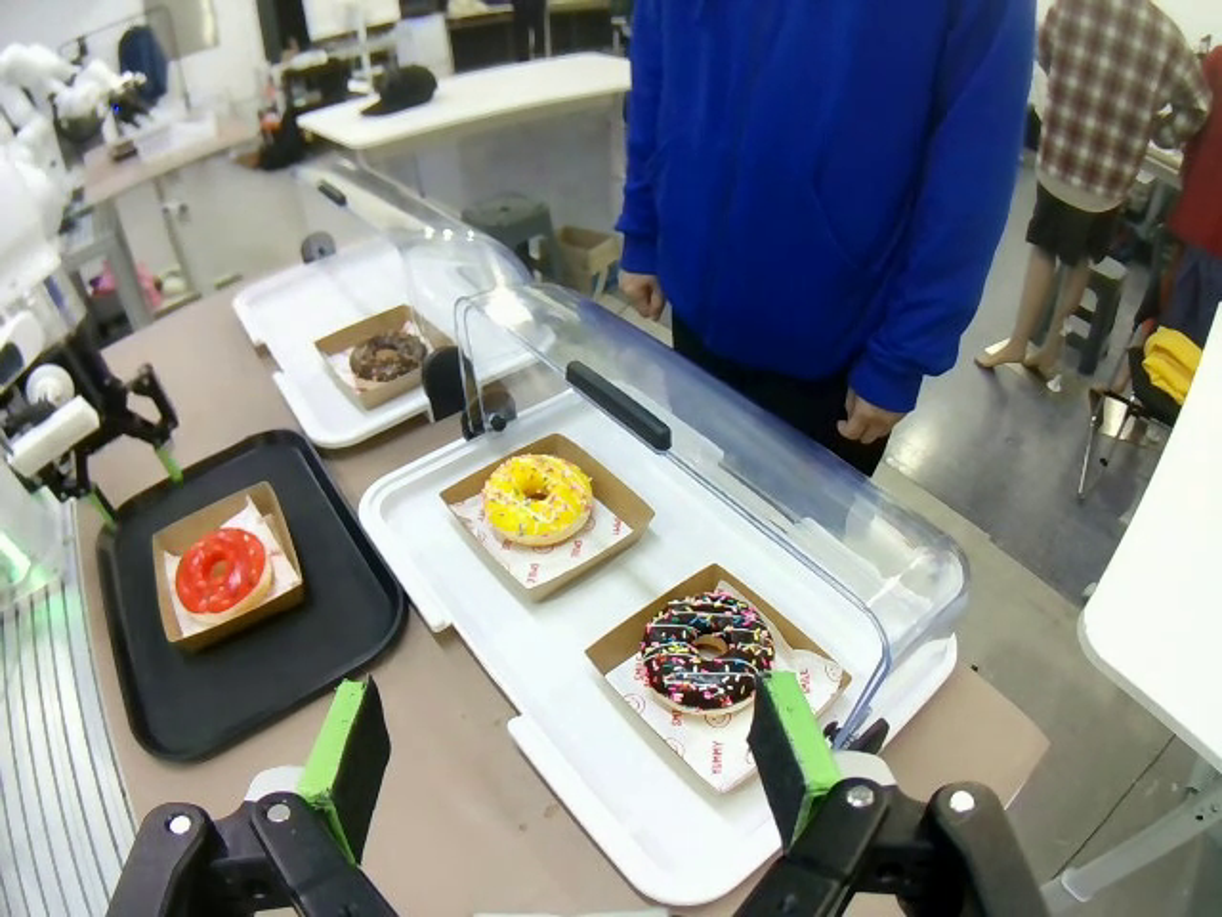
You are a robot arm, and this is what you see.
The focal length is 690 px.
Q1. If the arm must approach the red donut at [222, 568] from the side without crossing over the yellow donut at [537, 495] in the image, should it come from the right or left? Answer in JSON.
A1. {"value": "left"}

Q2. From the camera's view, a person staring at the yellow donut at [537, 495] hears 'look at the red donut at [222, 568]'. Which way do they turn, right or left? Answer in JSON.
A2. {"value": "left"}

